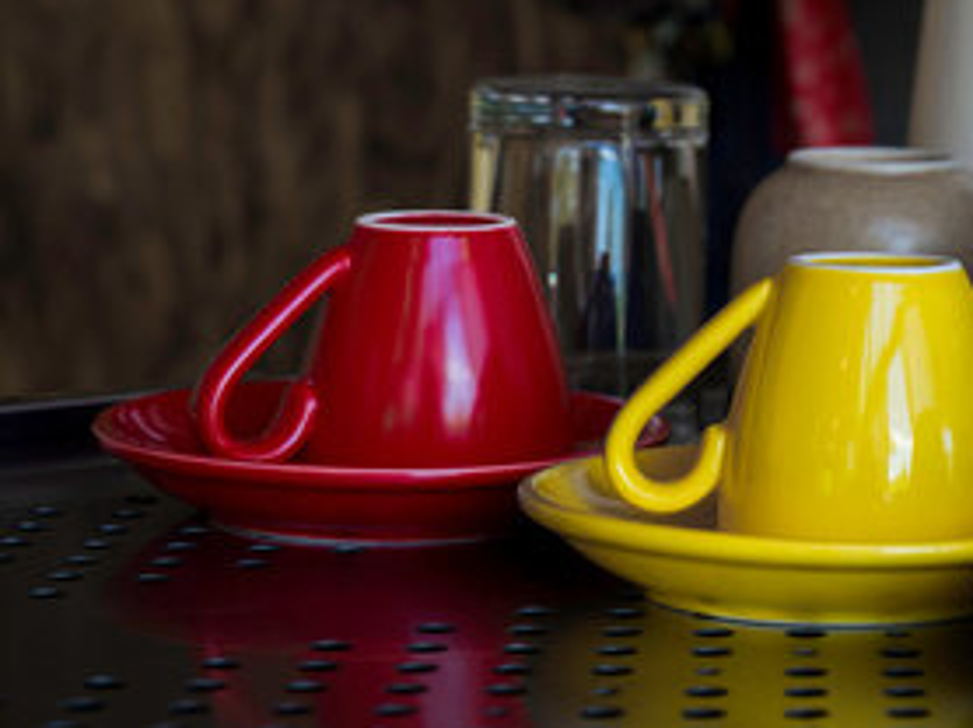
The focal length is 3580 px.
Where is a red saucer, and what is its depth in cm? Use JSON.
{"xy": [327, 488], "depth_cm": 75.2}
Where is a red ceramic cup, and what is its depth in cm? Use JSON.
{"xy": [407, 355], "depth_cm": 76.6}
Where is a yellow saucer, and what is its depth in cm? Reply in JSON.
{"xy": [813, 565], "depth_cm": 68.2}
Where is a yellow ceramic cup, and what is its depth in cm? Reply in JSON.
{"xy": [841, 411], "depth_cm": 69.7}
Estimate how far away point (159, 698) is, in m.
0.66
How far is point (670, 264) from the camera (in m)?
0.94
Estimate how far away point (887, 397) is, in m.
0.70
